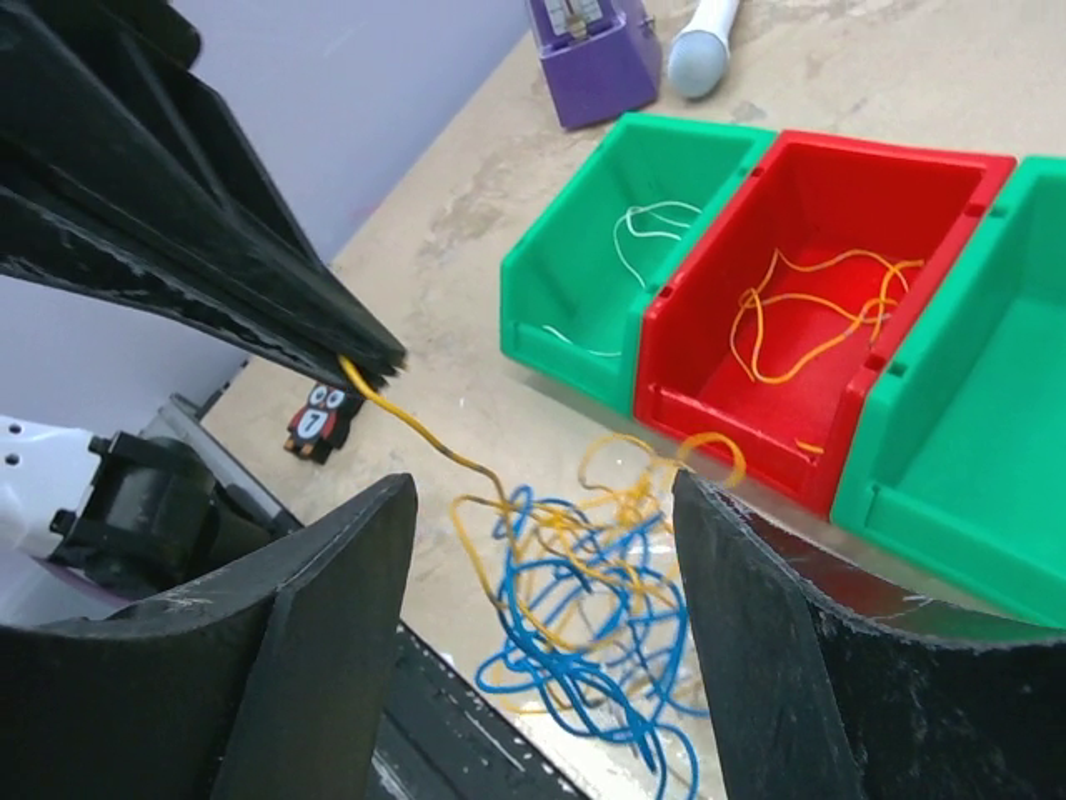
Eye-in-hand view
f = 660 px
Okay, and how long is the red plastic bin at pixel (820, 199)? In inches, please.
approximately 6.6 inches
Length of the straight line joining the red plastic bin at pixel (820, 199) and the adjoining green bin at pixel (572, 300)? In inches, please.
approximately 6.7 inches
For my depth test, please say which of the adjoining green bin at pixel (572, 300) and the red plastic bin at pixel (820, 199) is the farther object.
the adjoining green bin
